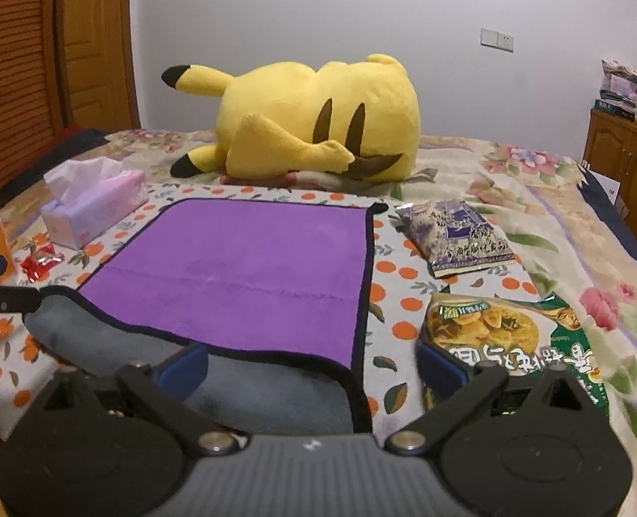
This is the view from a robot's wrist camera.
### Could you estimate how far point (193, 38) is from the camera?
Estimated at 138.7cm.

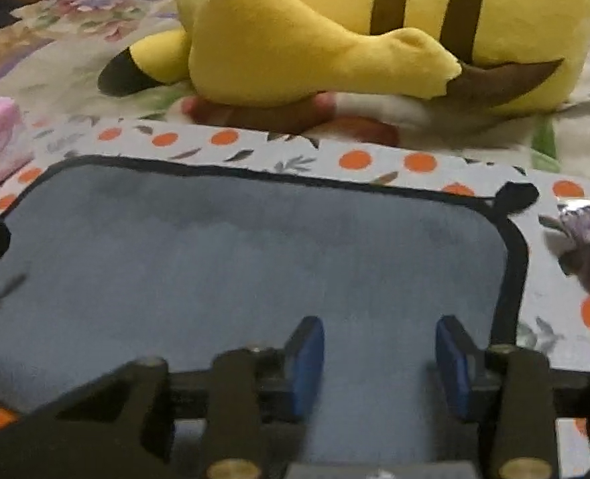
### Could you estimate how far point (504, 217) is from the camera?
Estimated at 23.9cm.

